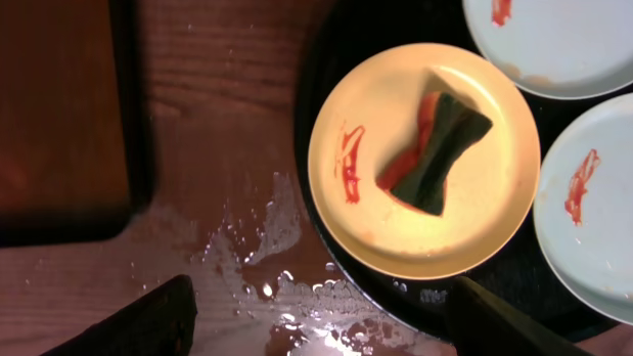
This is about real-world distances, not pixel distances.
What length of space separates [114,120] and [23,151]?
7.9 centimetres

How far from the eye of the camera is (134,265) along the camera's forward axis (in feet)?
0.93

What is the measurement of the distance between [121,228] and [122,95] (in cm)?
10.9

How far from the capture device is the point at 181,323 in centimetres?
8.9

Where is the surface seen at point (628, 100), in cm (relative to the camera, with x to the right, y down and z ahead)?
(25.7, -6.4, 26.7)

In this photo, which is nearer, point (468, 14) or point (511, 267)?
point (468, 14)

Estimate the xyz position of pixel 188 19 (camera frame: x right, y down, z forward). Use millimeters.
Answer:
(-104, -129, 271)

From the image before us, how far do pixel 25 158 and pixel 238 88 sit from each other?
7.24 inches

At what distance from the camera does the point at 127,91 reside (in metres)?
0.27

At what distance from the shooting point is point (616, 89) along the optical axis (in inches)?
10.31

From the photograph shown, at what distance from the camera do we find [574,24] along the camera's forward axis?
0.26 m

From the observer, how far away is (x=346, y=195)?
27.6cm

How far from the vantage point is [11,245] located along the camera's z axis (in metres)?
0.26

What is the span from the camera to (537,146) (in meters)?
0.26

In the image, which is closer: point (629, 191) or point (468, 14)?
point (468, 14)

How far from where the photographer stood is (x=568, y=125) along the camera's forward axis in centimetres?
27.7

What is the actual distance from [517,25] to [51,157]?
395 millimetres

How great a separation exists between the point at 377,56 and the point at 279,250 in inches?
6.92

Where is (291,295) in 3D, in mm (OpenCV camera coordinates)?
(-21, 101, 287)

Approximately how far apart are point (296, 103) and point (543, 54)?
209mm
